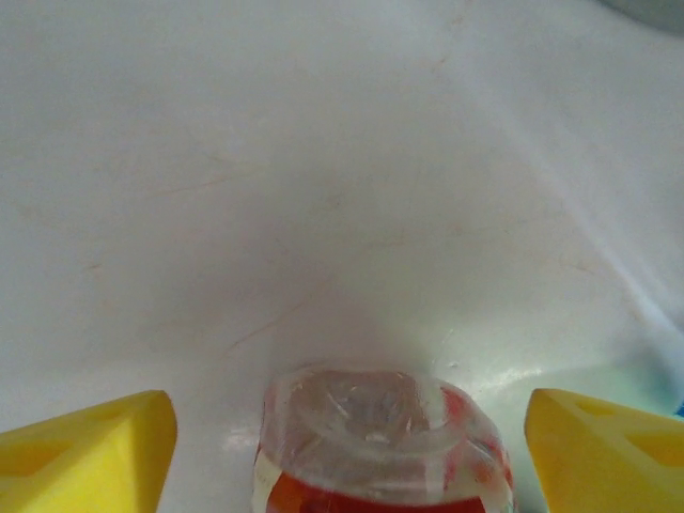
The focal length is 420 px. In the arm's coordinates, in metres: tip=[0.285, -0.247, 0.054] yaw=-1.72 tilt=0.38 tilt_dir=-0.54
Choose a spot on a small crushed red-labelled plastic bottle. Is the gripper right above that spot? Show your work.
Small crushed red-labelled plastic bottle: pixel (374, 460)
Spot straight below the gripper: (334, 367)
Error right in the picture ≈ 0.003 m
Error up in the picture ≈ -0.005 m
Picture right, in the arm's axes = (cos(yaw), sin(yaw)) = (cos(-1.72), sin(-1.72)) = (-0.149, -0.989)
Picture up, in the arm's axes = (-sin(yaw), cos(yaw)) = (0.989, -0.149)
Move = error right × picture right + error up × picture up = 0.003 × (-0.149, -0.989) + (-0.005) × (0.989, -0.149) = (-0.005, -0.002) m
Target = tip + move = (0.285, -0.247) + (-0.005, -0.002) = (0.280, -0.249) m
Length of the move = √((-0.005)² + (-0.002)²) = 0.005 m
Lined up (within 0.02 m)? 0.005 < 0.02, so yes
